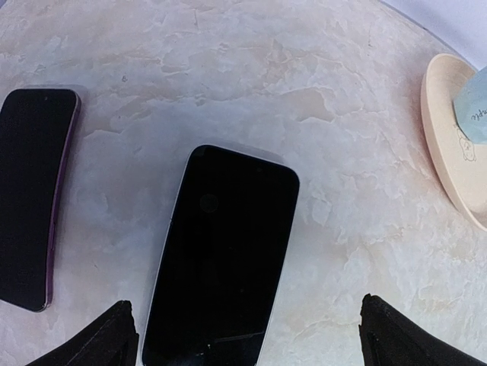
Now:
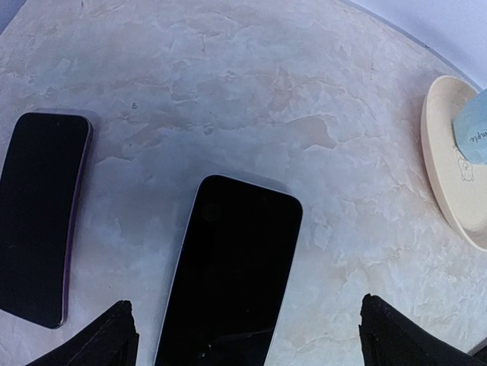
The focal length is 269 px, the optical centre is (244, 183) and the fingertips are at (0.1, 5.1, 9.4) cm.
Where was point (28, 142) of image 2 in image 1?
[15, 118]
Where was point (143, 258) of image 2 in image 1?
[131, 233]
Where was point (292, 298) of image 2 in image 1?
[289, 278]
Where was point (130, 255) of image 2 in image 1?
[117, 231]
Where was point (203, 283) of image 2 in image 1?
[193, 260]
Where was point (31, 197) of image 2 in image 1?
[17, 173]
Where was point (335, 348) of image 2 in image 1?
[337, 333]
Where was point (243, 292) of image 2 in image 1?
[237, 270]
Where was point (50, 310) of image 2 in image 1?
[34, 292]
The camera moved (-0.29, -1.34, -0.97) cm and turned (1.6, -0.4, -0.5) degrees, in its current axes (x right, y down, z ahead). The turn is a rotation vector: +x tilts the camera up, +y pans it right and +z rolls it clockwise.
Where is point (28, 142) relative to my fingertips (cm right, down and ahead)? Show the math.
Same point in image 1: (15, 118)
Lens distortion: too large to triangulate
Estimated depth ≈ 14.8 cm
Right of the camera ≈ -15.5 cm
Down from the camera ≈ -2.9 cm
Offset = (right, down, depth) - fingertips = (-15.5, -2.9, 14.8) - (0.1, 5.1, 9.4) = (-15.6, -8.0, 5.4) cm
Between the fingers? no
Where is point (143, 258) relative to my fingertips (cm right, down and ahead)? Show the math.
Same point in image 1: (131, 233)
Lens distortion: too large to triangulate
Estimated depth ≈ 15.9 cm
Right of the camera ≈ -6.4 cm
Down from the camera ≈ 4.7 cm
Offset = (right, down, depth) - fingertips = (-6.4, 4.7, 15.9) - (0.1, 5.1, 9.4) = (-6.5, -0.4, 6.5) cm
Between the fingers? no
